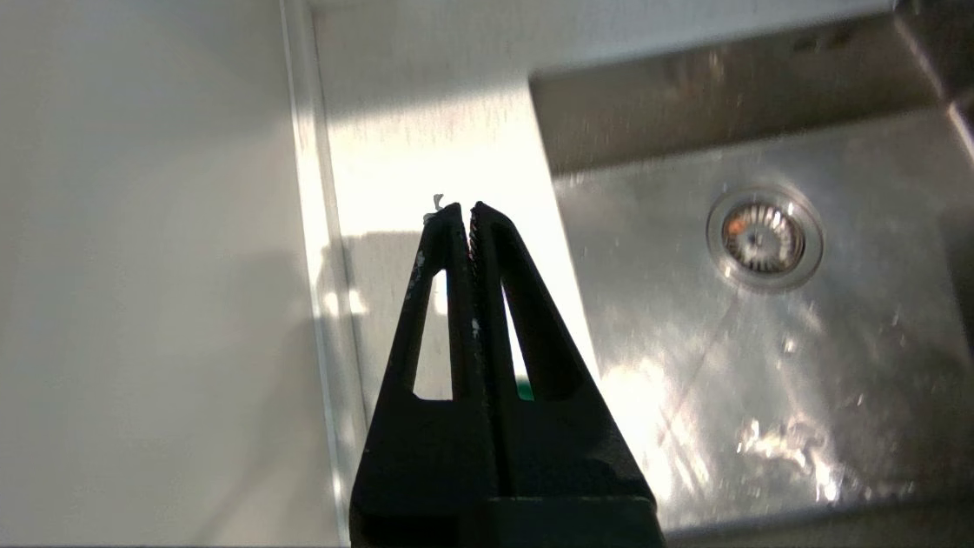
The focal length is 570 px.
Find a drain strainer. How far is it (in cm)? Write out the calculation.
Pixel: (763, 230)
Edge pixels: (707, 239), (821, 239)
Apparent span = 821 - 707 = 114 px
Actual span ≈ 11.5 cm
Distance from the camera = focal length * actual span / apparent span = 570 * 11.5 / 114 = 57.5 cm
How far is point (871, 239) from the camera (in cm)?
57.9
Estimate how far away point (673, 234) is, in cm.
60.1
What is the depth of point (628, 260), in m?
0.596
